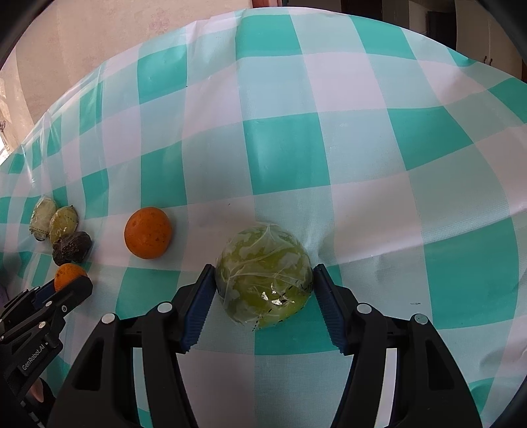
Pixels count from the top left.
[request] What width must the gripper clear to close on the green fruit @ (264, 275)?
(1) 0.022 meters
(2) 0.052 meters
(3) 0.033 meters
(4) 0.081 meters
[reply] 2
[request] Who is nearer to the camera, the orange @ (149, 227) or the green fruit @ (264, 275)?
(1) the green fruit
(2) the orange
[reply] 1
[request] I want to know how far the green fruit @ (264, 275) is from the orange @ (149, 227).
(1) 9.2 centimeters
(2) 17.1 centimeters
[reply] 1
